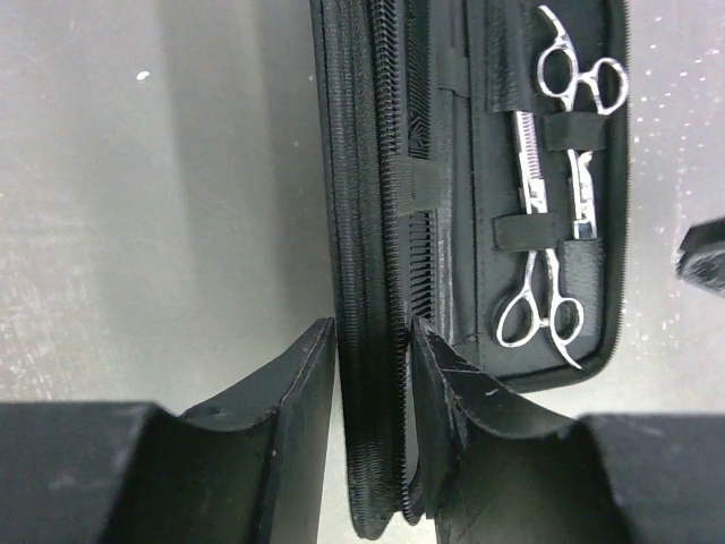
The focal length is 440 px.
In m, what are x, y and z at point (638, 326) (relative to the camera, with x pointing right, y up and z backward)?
(0.170, -0.034, -0.276)

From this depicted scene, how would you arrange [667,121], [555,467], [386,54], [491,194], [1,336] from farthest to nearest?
[667,121], [491,194], [1,336], [386,54], [555,467]

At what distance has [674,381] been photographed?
29.6 cm

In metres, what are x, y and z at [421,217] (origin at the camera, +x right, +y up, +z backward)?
(0.019, 0.020, -0.156)

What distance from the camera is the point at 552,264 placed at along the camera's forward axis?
23.0 centimetres

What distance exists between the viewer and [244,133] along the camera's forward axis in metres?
0.17

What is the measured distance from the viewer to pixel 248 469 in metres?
0.05

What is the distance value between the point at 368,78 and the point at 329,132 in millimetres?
19

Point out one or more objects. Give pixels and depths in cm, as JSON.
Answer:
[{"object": "open zip case", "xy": [476, 170], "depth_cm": 21.1}, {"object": "toothed blade", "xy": [527, 153], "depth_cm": 21.4}, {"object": "black comb", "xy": [421, 266], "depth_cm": 15.8}]

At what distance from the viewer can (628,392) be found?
0.28 m

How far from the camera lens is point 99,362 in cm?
16.3

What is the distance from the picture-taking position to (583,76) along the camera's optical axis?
22.6 cm

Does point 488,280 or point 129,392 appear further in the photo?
point 488,280

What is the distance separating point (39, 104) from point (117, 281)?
6.5 centimetres

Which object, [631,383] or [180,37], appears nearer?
[180,37]

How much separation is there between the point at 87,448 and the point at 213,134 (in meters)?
0.16

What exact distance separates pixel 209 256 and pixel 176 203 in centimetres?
2.3

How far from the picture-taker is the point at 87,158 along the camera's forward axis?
15.5 cm
